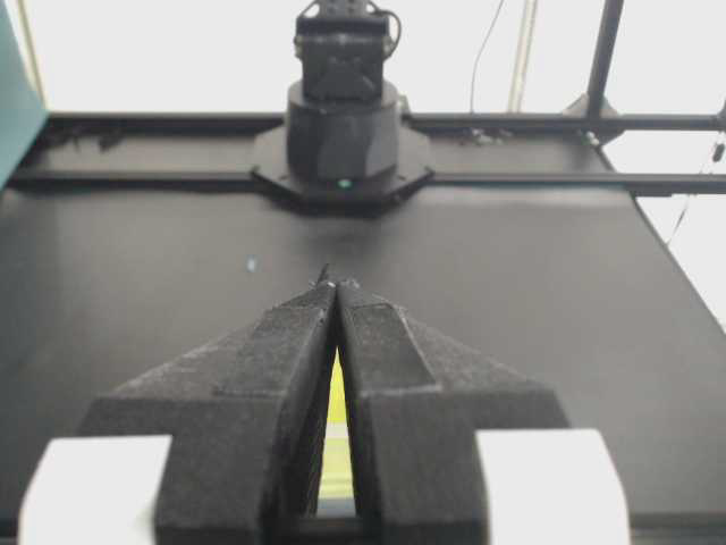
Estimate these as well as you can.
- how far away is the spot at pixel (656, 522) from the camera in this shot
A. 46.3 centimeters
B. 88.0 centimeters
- A. 46.3 centimeters
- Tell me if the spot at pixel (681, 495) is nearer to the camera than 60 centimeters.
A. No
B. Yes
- B. Yes
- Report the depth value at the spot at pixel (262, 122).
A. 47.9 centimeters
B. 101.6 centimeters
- B. 101.6 centimeters
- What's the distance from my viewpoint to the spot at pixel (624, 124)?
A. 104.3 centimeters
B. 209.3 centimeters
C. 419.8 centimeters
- A. 104.3 centimeters
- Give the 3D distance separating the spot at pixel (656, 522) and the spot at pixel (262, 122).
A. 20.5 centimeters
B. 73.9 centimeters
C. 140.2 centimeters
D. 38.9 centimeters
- B. 73.9 centimeters
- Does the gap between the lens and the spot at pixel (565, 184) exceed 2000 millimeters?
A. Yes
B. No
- B. No
